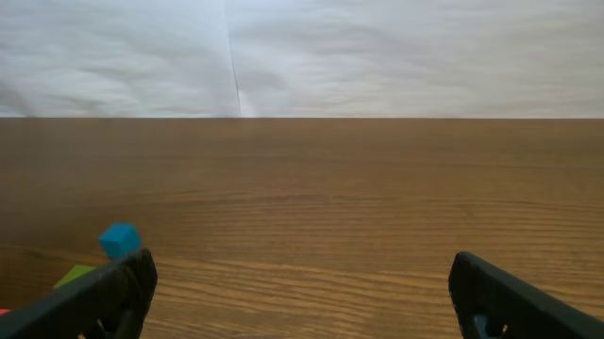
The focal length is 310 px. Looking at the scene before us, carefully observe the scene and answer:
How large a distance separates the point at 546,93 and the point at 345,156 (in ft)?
1.27

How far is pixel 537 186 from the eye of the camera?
407 millimetres

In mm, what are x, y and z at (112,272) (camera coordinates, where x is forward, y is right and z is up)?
(81, -50, -26)

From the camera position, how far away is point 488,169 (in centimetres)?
44.7

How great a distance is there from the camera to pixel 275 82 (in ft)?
2.00

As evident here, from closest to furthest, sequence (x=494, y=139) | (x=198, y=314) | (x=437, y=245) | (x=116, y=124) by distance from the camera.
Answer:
(x=198, y=314), (x=437, y=245), (x=494, y=139), (x=116, y=124)

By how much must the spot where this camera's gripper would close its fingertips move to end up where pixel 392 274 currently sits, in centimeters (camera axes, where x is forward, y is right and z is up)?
(20.5, 9.0, -7.0)

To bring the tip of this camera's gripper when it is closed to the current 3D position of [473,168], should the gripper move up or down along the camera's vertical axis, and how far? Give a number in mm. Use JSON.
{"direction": "up", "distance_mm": 37}

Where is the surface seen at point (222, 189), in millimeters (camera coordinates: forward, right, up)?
(443, -112, -24)

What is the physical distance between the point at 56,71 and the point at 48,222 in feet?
1.44

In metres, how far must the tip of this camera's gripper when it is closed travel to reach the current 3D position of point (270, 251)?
0.25

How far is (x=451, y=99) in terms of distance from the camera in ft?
1.90

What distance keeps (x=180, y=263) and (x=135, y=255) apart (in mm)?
265

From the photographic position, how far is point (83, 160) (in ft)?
1.77

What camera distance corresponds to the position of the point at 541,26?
0.49m

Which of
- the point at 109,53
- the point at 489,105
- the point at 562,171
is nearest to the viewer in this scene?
the point at 562,171

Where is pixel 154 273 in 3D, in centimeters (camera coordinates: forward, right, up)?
(10.0, -4.7, -3.3)

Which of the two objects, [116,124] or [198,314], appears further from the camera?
[116,124]

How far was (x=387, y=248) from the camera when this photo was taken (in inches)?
13.12

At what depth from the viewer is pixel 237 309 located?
0.913 ft

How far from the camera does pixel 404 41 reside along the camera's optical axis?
0.53 metres

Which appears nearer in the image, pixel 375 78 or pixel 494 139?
pixel 494 139

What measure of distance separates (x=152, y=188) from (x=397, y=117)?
0.46 metres

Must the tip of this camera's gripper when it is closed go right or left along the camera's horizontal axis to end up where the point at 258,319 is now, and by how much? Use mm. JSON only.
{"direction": "left", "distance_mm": 37}

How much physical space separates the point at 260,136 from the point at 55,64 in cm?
48.6

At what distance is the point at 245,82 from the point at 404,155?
0.34m
